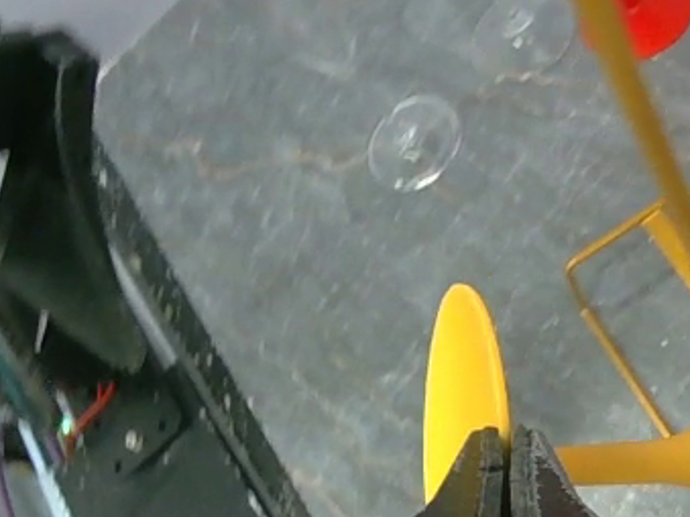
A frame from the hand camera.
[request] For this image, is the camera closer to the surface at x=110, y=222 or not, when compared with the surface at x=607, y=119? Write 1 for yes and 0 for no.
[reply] 0
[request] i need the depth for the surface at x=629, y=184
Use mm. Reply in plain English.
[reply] About 495 mm from the camera.
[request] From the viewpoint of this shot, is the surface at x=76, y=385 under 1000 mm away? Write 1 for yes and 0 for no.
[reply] 1
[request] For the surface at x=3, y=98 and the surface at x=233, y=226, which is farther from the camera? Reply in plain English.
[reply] It would be the surface at x=233, y=226.
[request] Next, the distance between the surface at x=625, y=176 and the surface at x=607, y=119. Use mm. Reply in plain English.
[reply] About 43 mm apart.
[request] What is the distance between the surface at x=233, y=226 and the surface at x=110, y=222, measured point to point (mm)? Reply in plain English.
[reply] Straight line: 122 mm.
